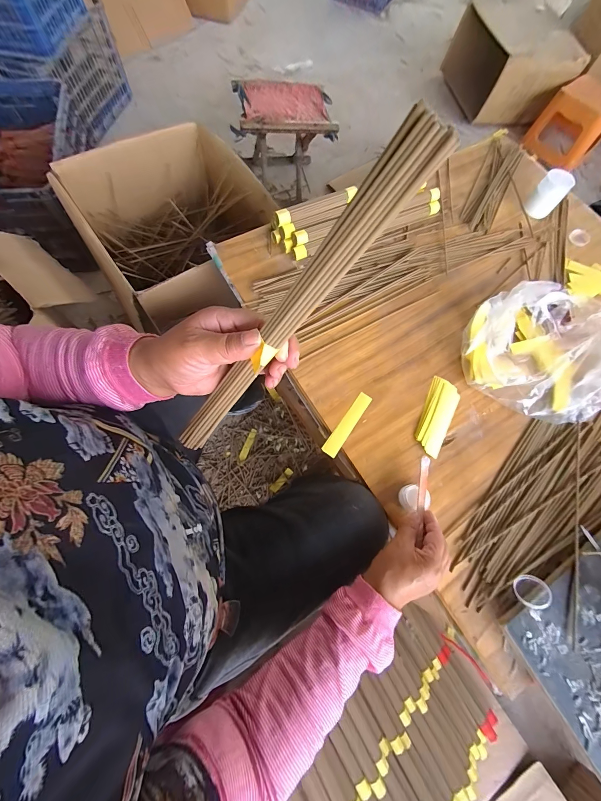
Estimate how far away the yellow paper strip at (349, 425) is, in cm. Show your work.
Opposite edges: (367, 394), (327, 455)
Real size ≈ 11.0 cm
Apparent size = sqrt((367 - 327)^2 + (455 - 394)^2) = 73 px
Focal length ≈ 300 px
Depth = focal length * real size / apparent size = 300 * 11.0 / 73 = 45.2 cm
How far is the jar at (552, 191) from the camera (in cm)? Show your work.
Opposite edges: (568, 171), (529, 218)
Real size ≈ 12.4 cm
Apparent size = sqrt((568 - 529)^2 + (218 - 171)^2) = 61 px
Depth = focal length * real size / apparent size = 300 * 12.4 / 61 = 61.0 cm
